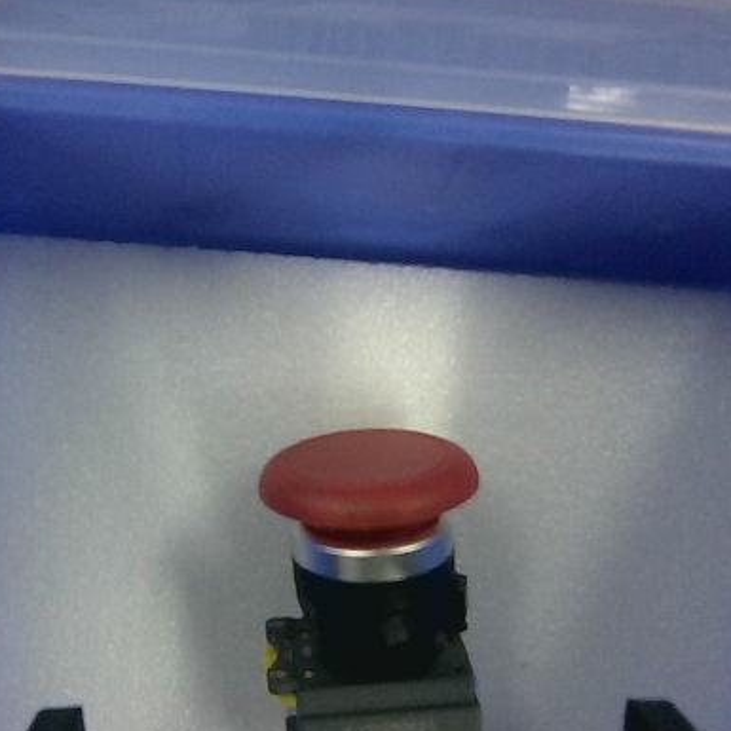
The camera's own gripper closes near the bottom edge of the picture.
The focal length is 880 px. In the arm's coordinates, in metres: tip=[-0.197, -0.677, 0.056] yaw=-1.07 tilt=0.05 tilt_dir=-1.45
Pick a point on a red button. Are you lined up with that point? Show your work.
Red button: at (363, 487)
Going straight down, the gripper lands at: (349, 724)
Gap right in the picture: about 0.003 m
Gap up in the picture: about 0.045 m
Picture right, in the arm's axes = (cos(yaw), sin(yaw)) = (cos(-1.07), sin(-1.07)) = (0.480, -0.877)
Picture up, in the arm's axes = (-sin(yaw), cos(yaw)) = (0.877, 0.480)
Move = gap right * picture right + gap up * picture up = 0.003 * (0.480, -0.877) + 0.045 * (0.877, 0.480) = (0.041, 0.019) m
New position = tip + move = (-0.197, -0.677) + (0.041, 0.019) = (-0.156, -0.658) m
Length of the move = sqrt(0.041^2 + 0.019^2) = 0.045 m
Lined up (within 0.02 m)? 0.045 >= 0.02, so no
